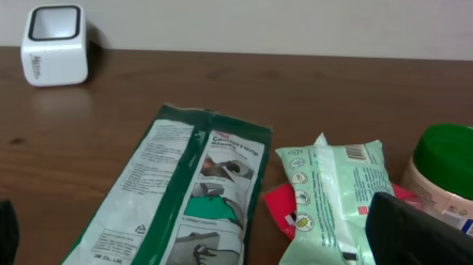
Horizontally, the scanner is offset from the gripper to the left.
Along the gripper's pointing direction, the scanner lies ahead of the fingertips by 38.0 centimetres.
